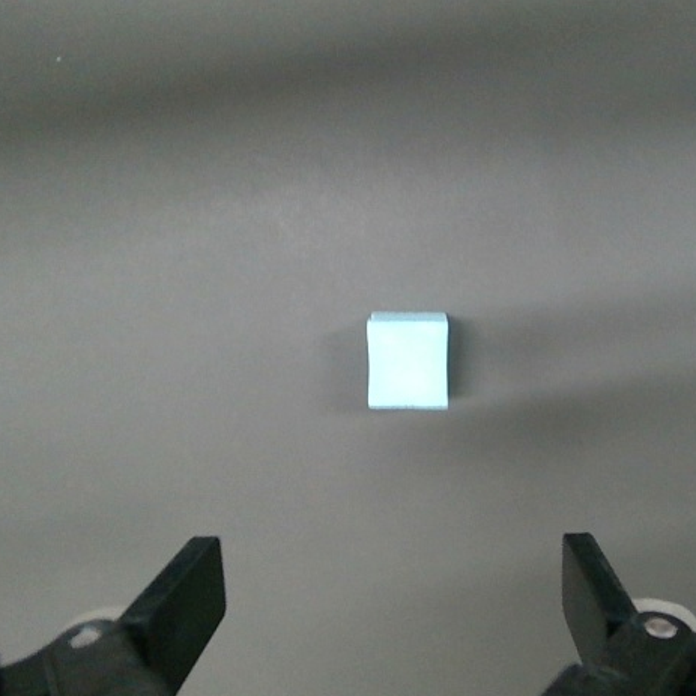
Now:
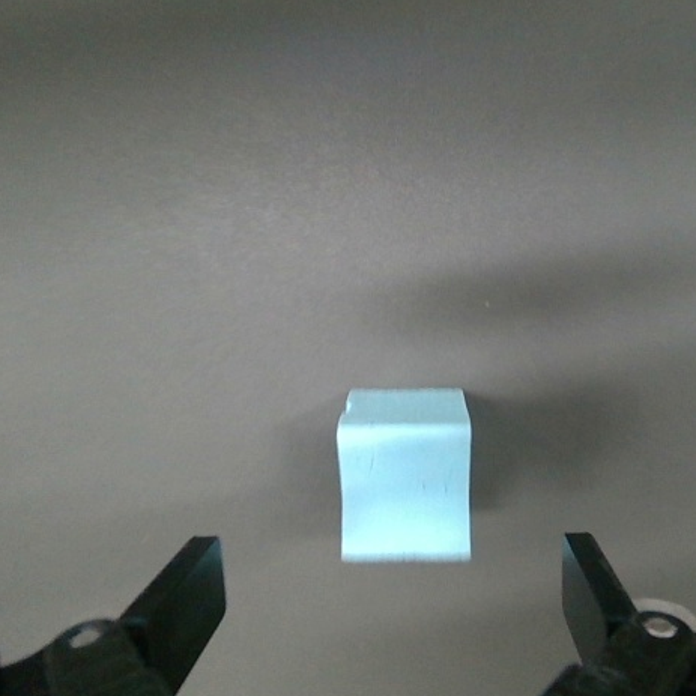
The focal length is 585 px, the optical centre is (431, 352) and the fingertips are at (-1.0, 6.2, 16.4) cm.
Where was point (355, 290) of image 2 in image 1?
[376, 248]
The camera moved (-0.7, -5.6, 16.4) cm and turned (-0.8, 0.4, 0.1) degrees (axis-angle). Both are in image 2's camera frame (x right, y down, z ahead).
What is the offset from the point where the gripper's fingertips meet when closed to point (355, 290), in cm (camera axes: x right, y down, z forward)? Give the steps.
In image 1: (376, 248)
Lens distortion: small
Without the rotation = (376, 248) rotated by (0.8, -0.4, -0.1) degrees = (372, 240)
Parallax in y = 240 − 290 = -50 px
Pixels from centre = 240 − 352 = -112 px
Depth = (focal length × move down − pixels from centre × move ahead) ÷ parallax = (585 × (-5.6) − (-112) × 16.4) ÷ (-50) = (-3276 − (-1836.8)) ÷ (-50) = -1439.2 ÷ (-50) = 28.8 cm
Right of the camera = (x − centre x) × depth ÷ focal length = (355 − 431) × 28.8 ÷ 585 = -3.7 cm
Down from the camera = (y − centre y) × depth ÷ focal length = (290 − 352) × 28.8 ÷ 585 = -3.1 cm
From the fingertips = (right, down, depth) − fingertips = (-3.7, -3.1, 28.8) − (-1.0, 6.2, 16.4) = (-2.7, -9.3, 12.4) cm
Would the fingertips close on that exact spot? no
